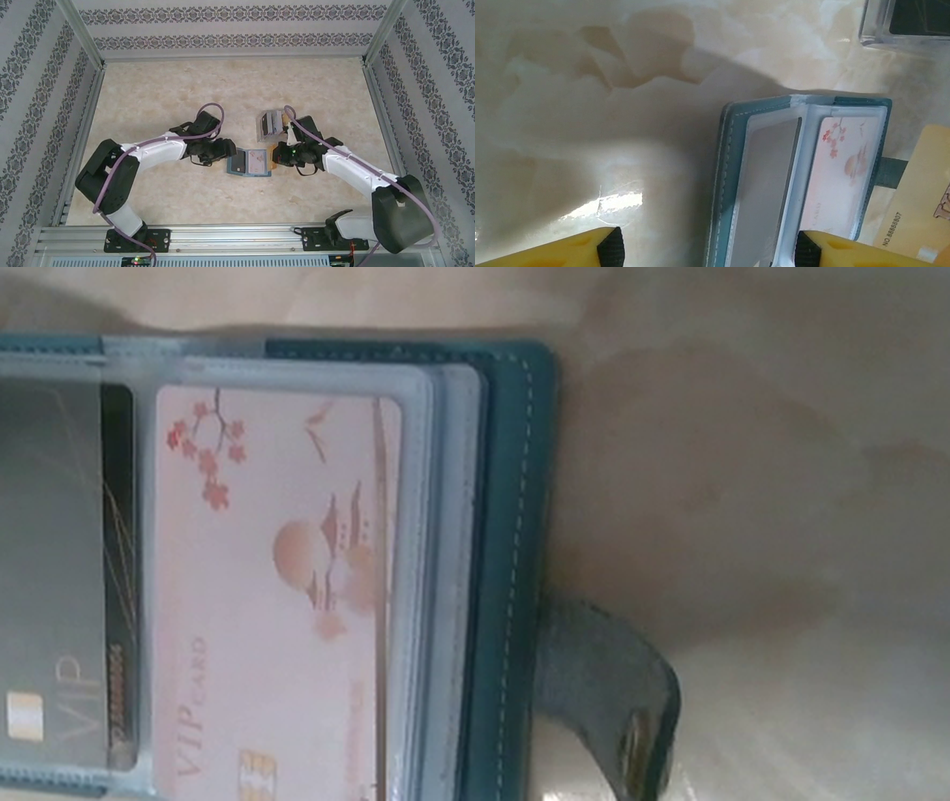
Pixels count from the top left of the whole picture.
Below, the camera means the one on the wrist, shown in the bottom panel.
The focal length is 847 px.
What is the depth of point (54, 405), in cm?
17.8
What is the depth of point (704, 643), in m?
0.130
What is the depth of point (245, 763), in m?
0.166
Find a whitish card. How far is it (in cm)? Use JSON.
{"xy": [270, 591], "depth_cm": 15.8}
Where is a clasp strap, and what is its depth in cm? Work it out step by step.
Location: (603, 699)
Endpoints: (545, 600), (665, 782)
Span in the image = sqrt((665 - 545)^2 + (782 - 600)^2) = 218 px
Actual span ≈ 3.4 cm
Depth = focal length * actual span / span in the image = 847 * 3.4 / 218 = 13.2 cm
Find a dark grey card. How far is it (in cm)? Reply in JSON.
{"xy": [3, 549], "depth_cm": 18.4}
